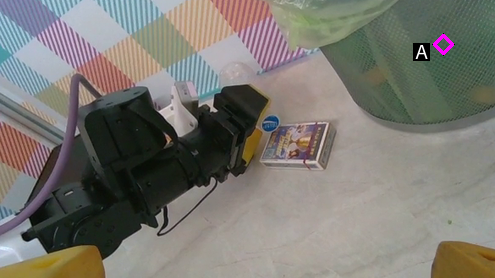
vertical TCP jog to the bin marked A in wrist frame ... 25 millimeters up
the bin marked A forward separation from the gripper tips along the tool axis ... 192 millimeters
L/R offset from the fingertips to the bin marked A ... 138 millimeters to the right
